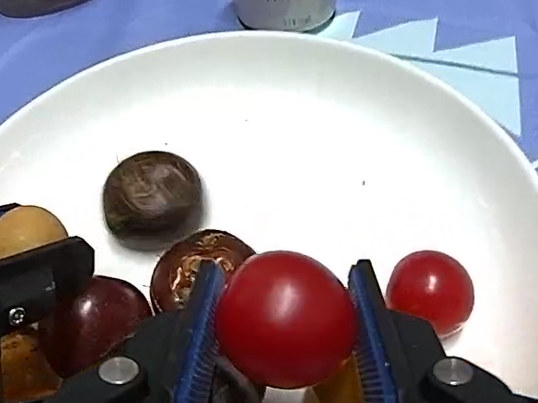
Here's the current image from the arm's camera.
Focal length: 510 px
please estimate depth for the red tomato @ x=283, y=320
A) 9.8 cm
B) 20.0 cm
A) 9.8 cm
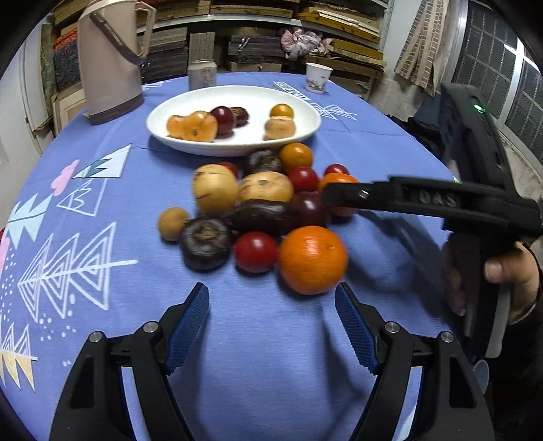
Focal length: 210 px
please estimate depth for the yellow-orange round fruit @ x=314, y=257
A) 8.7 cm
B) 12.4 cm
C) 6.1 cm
B) 12.4 cm
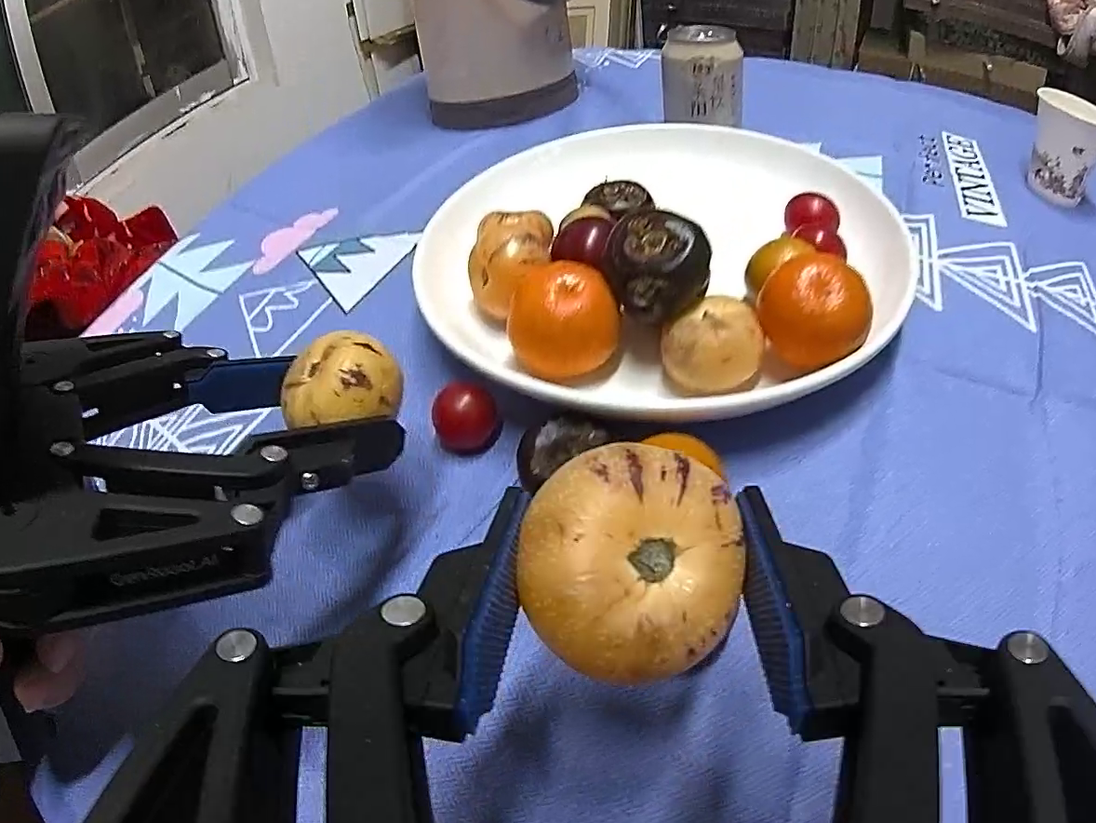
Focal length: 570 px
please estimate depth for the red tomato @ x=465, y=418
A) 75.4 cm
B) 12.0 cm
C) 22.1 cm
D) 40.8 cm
C) 22.1 cm
